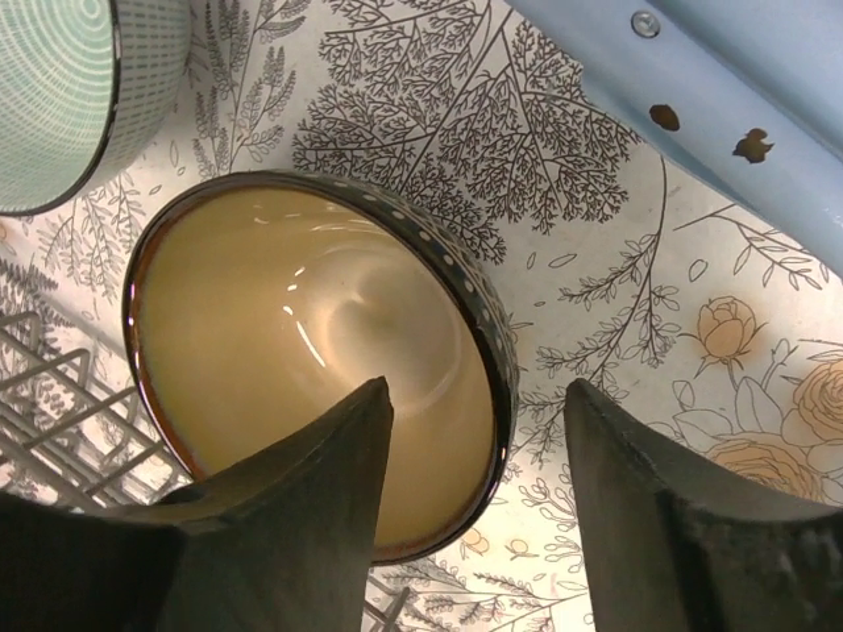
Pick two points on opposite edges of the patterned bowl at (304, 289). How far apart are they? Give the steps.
True size: about 10.7 cm
Edges: (132, 260), (511, 438)
Apparent size = sqrt((511 - 132)^2 + (438 - 260)^2) = 419 px
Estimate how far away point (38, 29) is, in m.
0.19
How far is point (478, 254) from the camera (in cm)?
18.2
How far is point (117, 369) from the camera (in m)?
0.26
